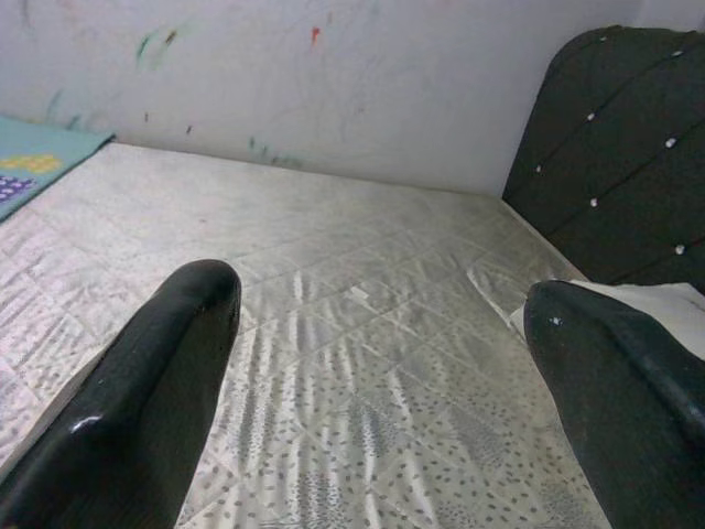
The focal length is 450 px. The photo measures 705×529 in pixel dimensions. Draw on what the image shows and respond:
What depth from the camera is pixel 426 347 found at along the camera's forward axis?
0.719 meters

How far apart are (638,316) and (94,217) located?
0.976 metres

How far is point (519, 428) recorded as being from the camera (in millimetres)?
606

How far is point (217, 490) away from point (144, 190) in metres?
0.774

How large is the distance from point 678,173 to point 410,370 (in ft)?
2.201

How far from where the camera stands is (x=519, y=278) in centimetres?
100.2

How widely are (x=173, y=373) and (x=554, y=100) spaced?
4.595ft

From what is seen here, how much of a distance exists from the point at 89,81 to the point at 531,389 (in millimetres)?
1296

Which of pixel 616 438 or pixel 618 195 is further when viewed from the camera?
pixel 618 195

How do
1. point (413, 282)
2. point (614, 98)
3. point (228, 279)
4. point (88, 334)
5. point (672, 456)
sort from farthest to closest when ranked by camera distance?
1. point (614, 98)
2. point (413, 282)
3. point (88, 334)
4. point (228, 279)
5. point (672, 456)

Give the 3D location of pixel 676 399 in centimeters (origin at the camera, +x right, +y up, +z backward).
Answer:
(4.5, -1.9, -6.2)

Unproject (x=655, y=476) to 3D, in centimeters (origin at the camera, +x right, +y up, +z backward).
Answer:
(4.3, -3.1, -6.4)

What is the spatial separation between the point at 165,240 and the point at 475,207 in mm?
878

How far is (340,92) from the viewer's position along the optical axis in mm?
1280

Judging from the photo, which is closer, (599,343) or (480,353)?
(599,343)

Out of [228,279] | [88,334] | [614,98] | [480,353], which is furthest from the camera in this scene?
[614,98]

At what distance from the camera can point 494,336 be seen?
785 mm

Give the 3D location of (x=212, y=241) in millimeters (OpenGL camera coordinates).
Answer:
(-282, 40, -879)

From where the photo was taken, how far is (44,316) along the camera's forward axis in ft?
2.009

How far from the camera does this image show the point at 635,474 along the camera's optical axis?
0.068m

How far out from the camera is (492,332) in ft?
2.620

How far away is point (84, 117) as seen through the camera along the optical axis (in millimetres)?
1231

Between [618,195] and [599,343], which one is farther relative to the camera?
[618,195]
